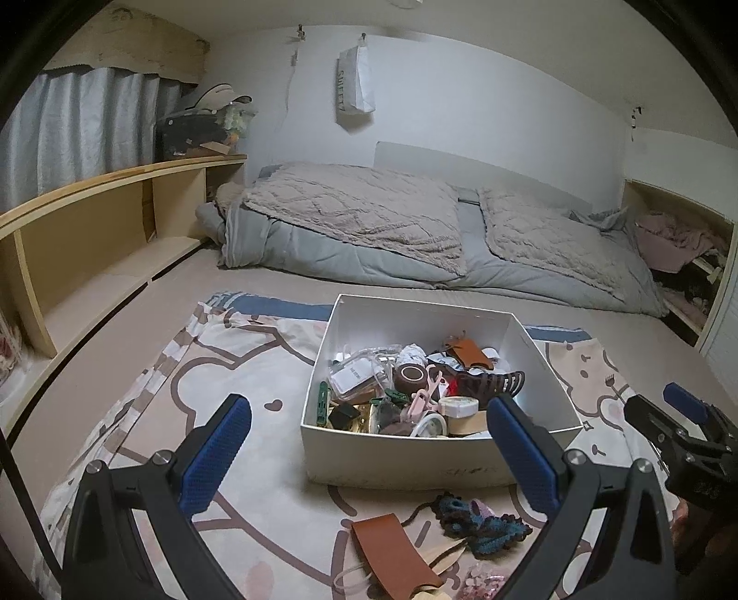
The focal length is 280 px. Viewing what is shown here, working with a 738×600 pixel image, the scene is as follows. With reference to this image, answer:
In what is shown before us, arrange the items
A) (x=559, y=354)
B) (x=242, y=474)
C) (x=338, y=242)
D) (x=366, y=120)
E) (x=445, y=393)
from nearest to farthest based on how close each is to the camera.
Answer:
1. (x=242, y=474)
2. (x=445, y=393)
3. (x=559, y=354)
4. (x=338, y=242)
5. (x=366, y=120)

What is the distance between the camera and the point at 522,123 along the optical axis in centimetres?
88.9

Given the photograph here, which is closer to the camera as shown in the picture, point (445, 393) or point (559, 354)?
point (445, 393)

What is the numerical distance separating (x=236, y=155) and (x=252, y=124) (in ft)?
0.58

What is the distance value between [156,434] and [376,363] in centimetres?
30.6

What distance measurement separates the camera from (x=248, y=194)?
699 millimetres

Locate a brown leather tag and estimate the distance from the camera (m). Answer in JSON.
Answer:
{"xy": [466, 353], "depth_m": 0.410}

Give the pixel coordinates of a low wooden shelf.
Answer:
(92, 231)

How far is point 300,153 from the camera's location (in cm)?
100.2

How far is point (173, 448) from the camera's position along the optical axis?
0.833 ft

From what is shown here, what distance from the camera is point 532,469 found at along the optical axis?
0.221ft

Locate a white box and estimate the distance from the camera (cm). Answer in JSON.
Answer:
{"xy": [401, 462], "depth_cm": 24.3}

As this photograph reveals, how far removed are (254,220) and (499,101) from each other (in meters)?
1.10

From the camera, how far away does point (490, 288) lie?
2.693 ft

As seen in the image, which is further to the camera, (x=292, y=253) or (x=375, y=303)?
(x=292, y=253)

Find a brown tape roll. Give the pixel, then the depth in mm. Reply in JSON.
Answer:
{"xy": [411, 376], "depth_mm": 354}

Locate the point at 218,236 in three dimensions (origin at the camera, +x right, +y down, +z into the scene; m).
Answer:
(-0.452, -0.245, 0.763)

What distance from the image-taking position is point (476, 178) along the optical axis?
1030 millimetres

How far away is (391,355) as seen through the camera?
0.42m

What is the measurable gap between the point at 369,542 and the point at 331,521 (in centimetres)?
5.5

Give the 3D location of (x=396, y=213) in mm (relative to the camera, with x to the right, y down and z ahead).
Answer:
(92, -308, 814)
